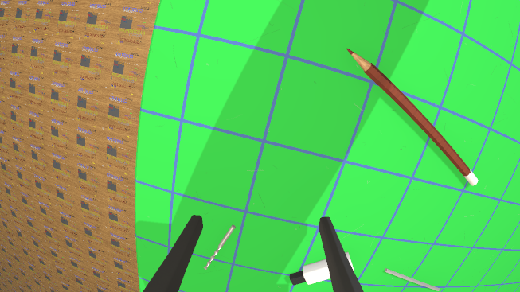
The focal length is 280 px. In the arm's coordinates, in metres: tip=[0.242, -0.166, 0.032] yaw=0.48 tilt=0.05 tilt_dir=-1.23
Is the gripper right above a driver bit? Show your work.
Driver bit: at (411, 279)
Spot straight below the gripper: (262, 203)
Error right in the image ≈ 0.134 m
Error up in the image ≈ -0.088 m
Image right, in the arm's axes = (cos(yaw), sin(yaw)) = (cos(0.48), sin(0.48)) = (0.887, 0.462)
Image up, in the arm's axes = (-sin(yaw), cos(yaw)) = (-0.462, 0.887)
Move = error right · image right + error up · image up = 0.134 · (0.887, 0.462) + (-0.088) · (-0.462, 0.887) = (0.160, -0.016) m
Target = tip + move = (0.242, -0.166) + (0.160, -0.016) = (0.402, -0.182) m
Distance to move = √(0.160² + (-0.016)²) = 0.161 m
Lined up (within 0.02 m)? 0.161 ≥ 0.02, so no
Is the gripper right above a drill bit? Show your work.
Drill bit: at (220, 245)
Spot straight below the gripper: (262, 203)
Error right in the image ≈ -0.033 m
Error up in the image ≈ -0.037 m
Image right, in the arm's axes = (cos(yaw), sin(yaw)) = (cos(0.48), sin(0.48)) = (0.887, 0.462)
Image up, in the arm's axes = (-sin(yaw), cos(yaw)) = (-0.462, 0.887)
Move = error right · image right + error up · image up = -0.033 · (0.887, 0.462) + (-0.037) · (-0.462, 0.887) = (-0.012, -0.048) m
Target = tip + move = (0.242, -0.166) + (-0.012, -0.048) = (0.230, -0.214) m
Distance to move = √((-0.012)² + (-0.048)²) = 0.049 m
Lined up (within 0.02 m)? 0.049 ≥ 0.02, so no
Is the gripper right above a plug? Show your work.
Plug: at (314, 272)
Spot straight below the gripper: (262, 203)
Error right in the image ≈ 0.038 m
Error up in the image ≈ -0.056 m
Image right, in the arm's axes = (cos(yaw), sin(yaw)) = (cos(0.48), sin(0.48)) = (0.887, 0.462)
Image up, in the arm's axes = (-sin(yaw), cos(yaw)) = (-0.462, 0.887)
Move = error right · image right + error up · image up = 0.038 · (0.887, 0.462) + (-0.056) · (-0.462, 0.887) = (0.060, -0.032) m
Target = tip + move = (0.242, -0.166) + (0.060, -0.032) = (0.302, -0.198) m
Distance to move = √(0.060² + (-0.032)²) = 0.068 m
Lined up (within 0.02 m)? 0.068 ≥ 0.02, so no
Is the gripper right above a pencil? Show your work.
Pencil: at (415, 115)
Spot straight below the gripper: (262, 203)
Error right in the image ≈ 0.098 m
Error up in the image ≈ 0.066 m
Image right, in the arm's axes = (cos(yaw), sin(yaw)) = (cos(0.48), sin(0.48)) = (0.887, 0.462)
Image up, in the arm's axes = (-sin(yaw), cos(yaw)) = (-0.462, 0.887)
Move = error right · image right + error up · image up = 0.098 · (0.887, 0.462) + 0.066 · (-0.462, 0.887) = (0.056, 0.104) m
Target = tip + move = (0.242, -0.166) + (0.056, 0.104) = (0.298, -0.062) m
Distance to move = √(0.056² + 0.104²) = 0.118 m
Lined up (within 0.02 m)? 0.118 ≥ 0.02, so no
